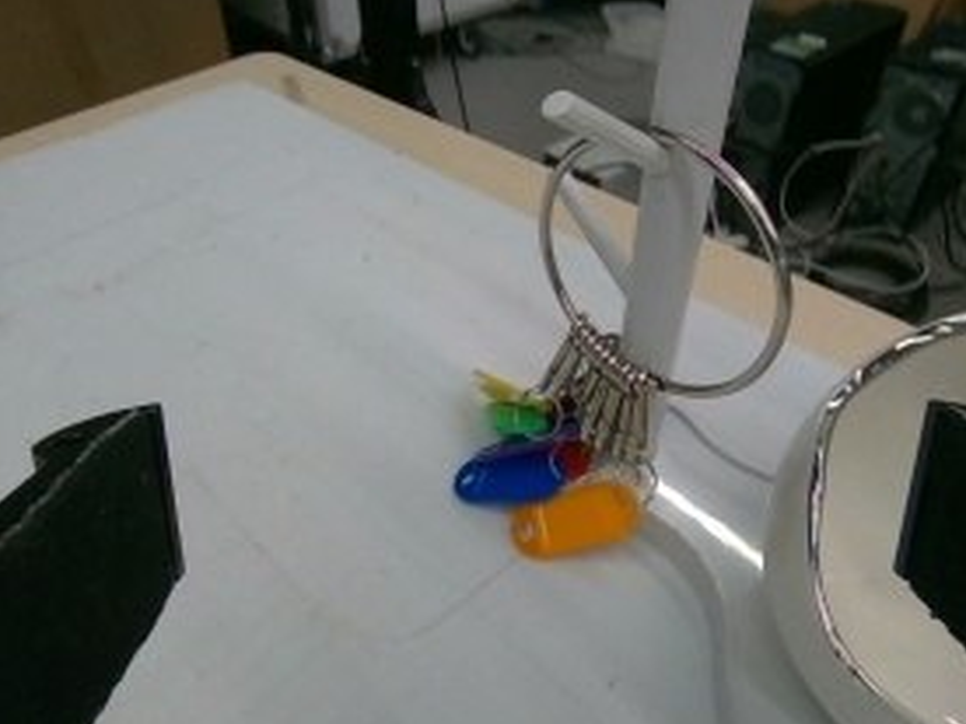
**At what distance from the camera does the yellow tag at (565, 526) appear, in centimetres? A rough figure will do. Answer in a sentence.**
From the lens, the yellow tag at (565, 526) is about 27 centimetres away.

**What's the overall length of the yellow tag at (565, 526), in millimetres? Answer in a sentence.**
The estimated length of the yellow tag at (565, 526) is 47 millimetres.

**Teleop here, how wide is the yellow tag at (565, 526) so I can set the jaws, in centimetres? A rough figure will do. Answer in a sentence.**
For the yellow tag at (565, 526), the width is 2 centimetres.

